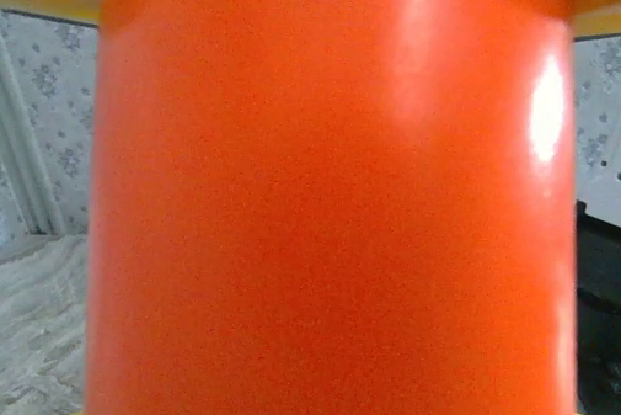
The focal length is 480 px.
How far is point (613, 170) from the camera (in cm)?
37.6
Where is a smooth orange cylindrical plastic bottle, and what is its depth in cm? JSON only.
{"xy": [332, 278], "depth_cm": 4.4}
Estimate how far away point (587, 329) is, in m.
0.427
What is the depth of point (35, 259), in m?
0.694
